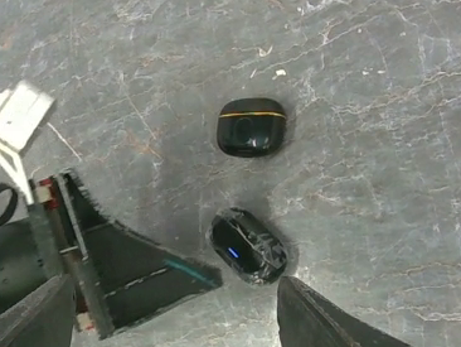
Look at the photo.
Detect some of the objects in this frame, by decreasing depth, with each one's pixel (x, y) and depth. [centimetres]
- black computer mouse: [247, 128], 36.5 cm
- black computer mouse: [248, 247], 35.1 cm

